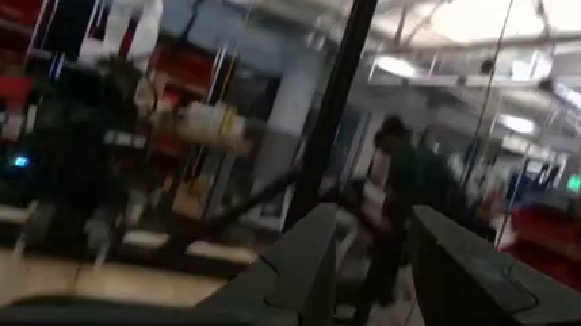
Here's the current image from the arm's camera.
Of the spot at pixel column 501, row 303 and the spot at pixel column 171, row 148, which sits deeper in the scene?
Answer: spot at pixel column 171, row 148
The spot at pixel column 251, row 61 is further than the spot at pixel column 528, row 299 by how much? Use meters. A rough figure will do. Number only.
Answer: 4.2
Say the depth of the spot at pixel column 543, row 241. Use meters. A rough figure will do. Number only.
Answer: 2.6
